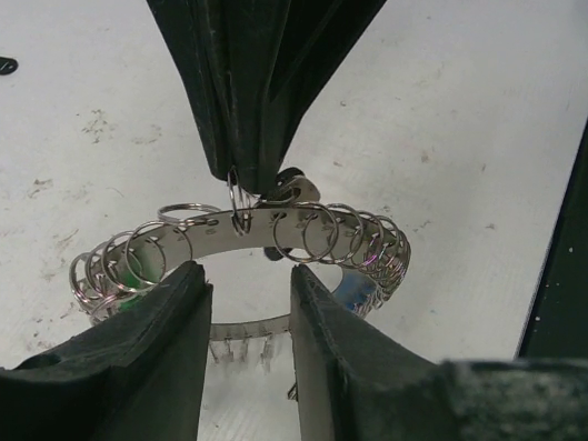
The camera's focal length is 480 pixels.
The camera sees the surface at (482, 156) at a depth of 0.37 m.
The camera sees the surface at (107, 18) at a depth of 0.46 m.
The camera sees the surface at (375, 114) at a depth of 0.39 m.
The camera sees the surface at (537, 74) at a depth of 0.41 m.
